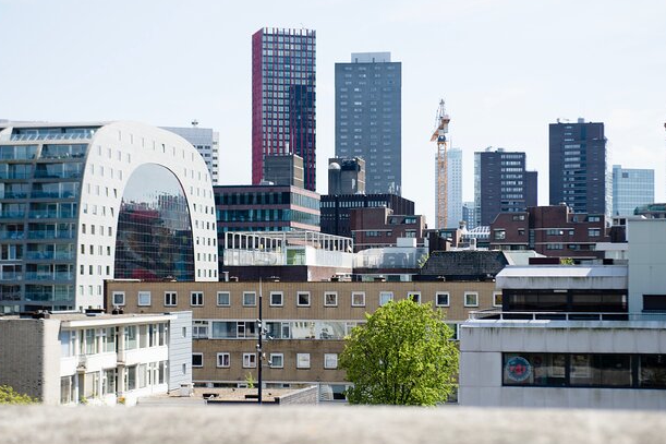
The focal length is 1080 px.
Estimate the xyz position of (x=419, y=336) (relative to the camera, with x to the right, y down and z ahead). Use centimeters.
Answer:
(484, 644, 6049)

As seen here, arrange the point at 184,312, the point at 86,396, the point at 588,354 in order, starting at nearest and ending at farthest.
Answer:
the point at 588,354 → the point at 86,396 → the point at 184,312

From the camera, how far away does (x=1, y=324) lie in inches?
2069

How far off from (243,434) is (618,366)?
3496 centimetres

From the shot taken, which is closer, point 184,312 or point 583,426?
point 583,426

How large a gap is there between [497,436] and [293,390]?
224 ft

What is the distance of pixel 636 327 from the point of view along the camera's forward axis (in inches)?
1433

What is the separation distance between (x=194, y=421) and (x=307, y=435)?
1.36 ft

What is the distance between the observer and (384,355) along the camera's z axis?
5979cm

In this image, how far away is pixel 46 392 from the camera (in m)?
52.2

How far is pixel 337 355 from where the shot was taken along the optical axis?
258ft

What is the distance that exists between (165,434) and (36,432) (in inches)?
19.0

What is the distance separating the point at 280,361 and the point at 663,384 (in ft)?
149

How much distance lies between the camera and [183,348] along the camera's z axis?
243 feet

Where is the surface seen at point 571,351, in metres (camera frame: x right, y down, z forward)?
(8.20, 4.46, 36.98)

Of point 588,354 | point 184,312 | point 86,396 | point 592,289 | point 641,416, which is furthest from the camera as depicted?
point 184,312

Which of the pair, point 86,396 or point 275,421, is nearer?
point 275,421

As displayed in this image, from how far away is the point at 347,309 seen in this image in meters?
79.7

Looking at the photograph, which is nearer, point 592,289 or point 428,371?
point 592,289

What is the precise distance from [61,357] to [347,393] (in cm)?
1635

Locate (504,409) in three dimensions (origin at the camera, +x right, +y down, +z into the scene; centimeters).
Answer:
(57, 63, 359)

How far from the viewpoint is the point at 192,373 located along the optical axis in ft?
262

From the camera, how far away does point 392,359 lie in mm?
59354
